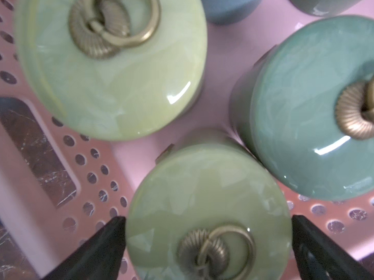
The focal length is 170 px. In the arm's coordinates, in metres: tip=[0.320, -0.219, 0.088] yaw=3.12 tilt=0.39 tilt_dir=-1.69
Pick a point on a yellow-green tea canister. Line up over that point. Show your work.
Yellow-green tea canister: pixel (202, 185)
Going straight down, the gripper lands at: (208, 222)
Offset right in the picture ~ -0.004 m
Offset up in the picture ~ 0.028 m
Picture right, in the arm's axes = (cos(yaw), sin(yaw)) = (cos(3.12), sin(3.12)) = (-1.000, 0.022)
Picture up, in the arm's axes = (-sin(yaw), cos(yaw)) = (-0.022, -1.000)
Move = offset right * picture right + offset up * picture up = -0.004 * (-1.000, 0.022) + 0.028 * (-0.022, -1.000) = (0.003, -0.028) m
New position = tip + move = (0.320, -0.219) + (0.003, -0.028) = (0.323, -0.247) m
Distance to move = sqrt(0.003**2 + (-0.028)**2) = 0.028 m
Lined up before the move (within 0.02 m)? 0.028 >= 0.02, so no
